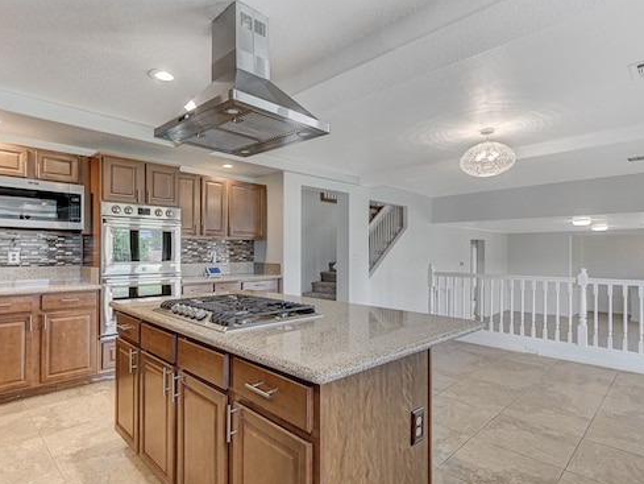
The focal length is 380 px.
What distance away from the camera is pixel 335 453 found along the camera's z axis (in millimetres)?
1167

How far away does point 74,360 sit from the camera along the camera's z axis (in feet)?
10.8

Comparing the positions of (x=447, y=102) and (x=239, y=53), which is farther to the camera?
(x=447, y=102)

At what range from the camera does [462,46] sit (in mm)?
2106

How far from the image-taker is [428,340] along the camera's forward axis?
1.43m

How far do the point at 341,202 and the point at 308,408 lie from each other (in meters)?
4.94

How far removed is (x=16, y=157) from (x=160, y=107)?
4.52ft

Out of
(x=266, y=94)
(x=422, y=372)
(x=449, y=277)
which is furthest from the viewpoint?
(x=449, y=277)

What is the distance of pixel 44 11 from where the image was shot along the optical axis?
1939mm

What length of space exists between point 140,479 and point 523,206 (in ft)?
20.7

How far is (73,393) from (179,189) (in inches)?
86.3

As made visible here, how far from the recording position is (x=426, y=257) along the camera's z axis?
7245mm

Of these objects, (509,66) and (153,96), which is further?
(153,96)

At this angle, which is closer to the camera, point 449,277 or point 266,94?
point 266,94

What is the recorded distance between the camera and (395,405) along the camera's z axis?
141 centimetres

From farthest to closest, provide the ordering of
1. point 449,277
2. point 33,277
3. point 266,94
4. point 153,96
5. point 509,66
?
point 449,277 > point 33,277 > point 153,96 > point 509,66 > point 266,94

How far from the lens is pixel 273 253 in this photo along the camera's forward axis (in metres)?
5.03

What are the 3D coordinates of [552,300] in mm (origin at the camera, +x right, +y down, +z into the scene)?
(5544, 1414, 9346)

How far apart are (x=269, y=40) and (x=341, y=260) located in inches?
160

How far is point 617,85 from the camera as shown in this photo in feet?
9.07

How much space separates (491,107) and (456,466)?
263 cm

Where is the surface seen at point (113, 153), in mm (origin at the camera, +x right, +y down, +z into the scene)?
(-2021, -850, 3666)

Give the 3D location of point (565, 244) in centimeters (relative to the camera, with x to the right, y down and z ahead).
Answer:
(560, 8, 898)
